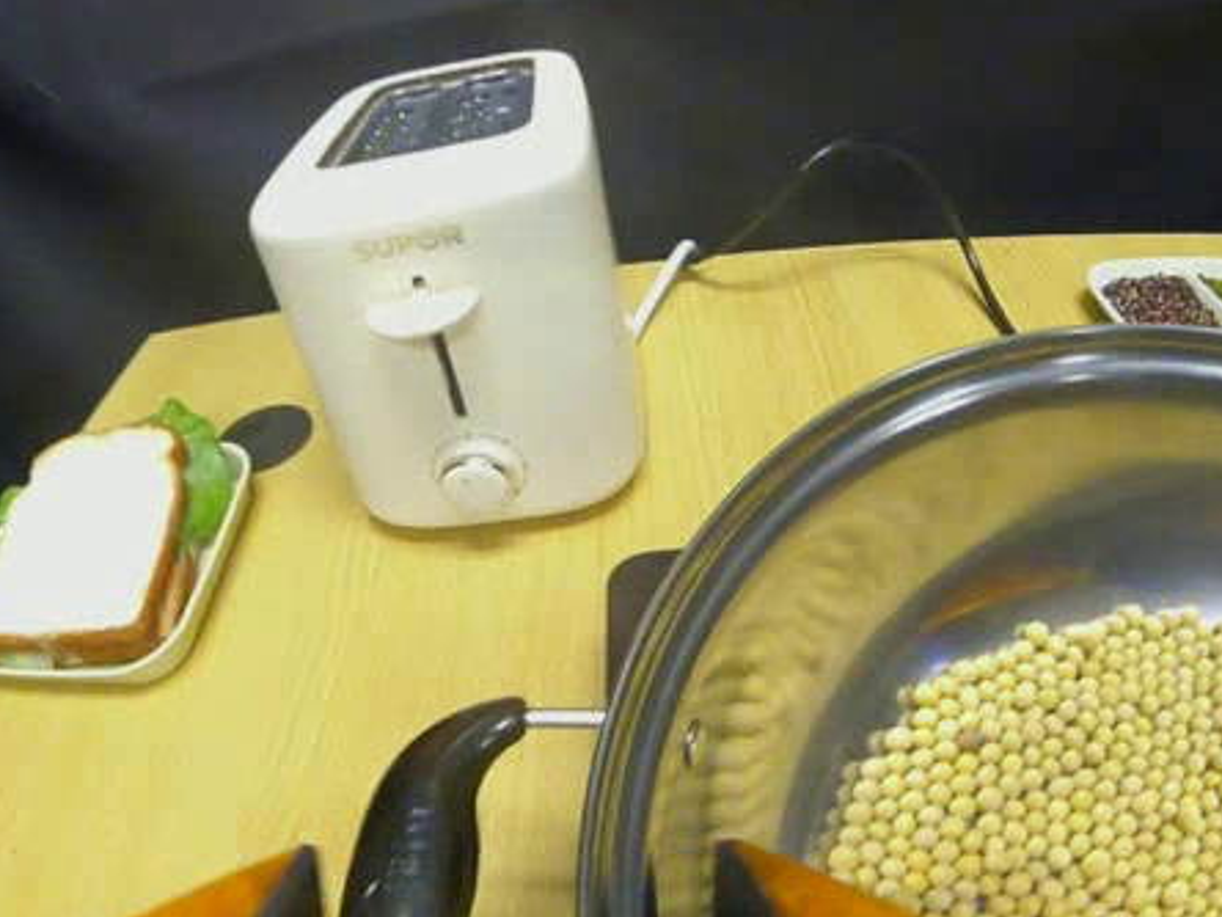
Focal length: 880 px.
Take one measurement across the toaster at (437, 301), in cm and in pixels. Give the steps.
True size ≈ 11.0 cm
Edge pixels: (293, 330), (614, 266)
Apparent size = √((614 − 293)² + (330 − 266)²) = 327 px
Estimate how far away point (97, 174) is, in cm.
50.6
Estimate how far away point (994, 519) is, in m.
0.197
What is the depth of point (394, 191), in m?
0.255
